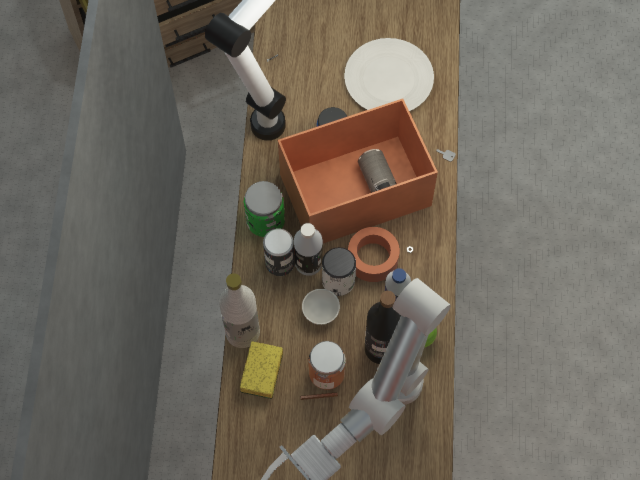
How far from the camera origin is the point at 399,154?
2916 mm

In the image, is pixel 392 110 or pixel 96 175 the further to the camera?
pixel 392 110

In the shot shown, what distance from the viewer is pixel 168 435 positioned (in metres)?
3.577

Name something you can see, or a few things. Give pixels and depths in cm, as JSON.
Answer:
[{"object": "jar", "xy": [264, 208], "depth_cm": 272.9}]

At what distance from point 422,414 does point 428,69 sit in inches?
33.73

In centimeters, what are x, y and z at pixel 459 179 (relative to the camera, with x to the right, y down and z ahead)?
(44.0, -19.1, 391.2)

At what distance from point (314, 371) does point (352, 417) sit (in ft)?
0.899

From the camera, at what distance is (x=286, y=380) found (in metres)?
2.694

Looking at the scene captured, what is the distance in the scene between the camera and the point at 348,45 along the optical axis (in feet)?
9.987

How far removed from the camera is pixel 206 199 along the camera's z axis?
3.887 meters

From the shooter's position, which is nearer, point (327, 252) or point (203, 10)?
point (327, 252)

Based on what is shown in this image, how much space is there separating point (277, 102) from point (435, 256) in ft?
1.643

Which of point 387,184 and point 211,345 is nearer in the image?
point 387,184

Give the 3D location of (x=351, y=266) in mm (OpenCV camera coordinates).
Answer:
(68, 57, 2684)

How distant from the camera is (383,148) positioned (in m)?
2.923

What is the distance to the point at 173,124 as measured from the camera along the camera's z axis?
365.8 centimetres

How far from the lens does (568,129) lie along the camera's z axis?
156.83 inches

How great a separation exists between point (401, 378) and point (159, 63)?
1387 mm
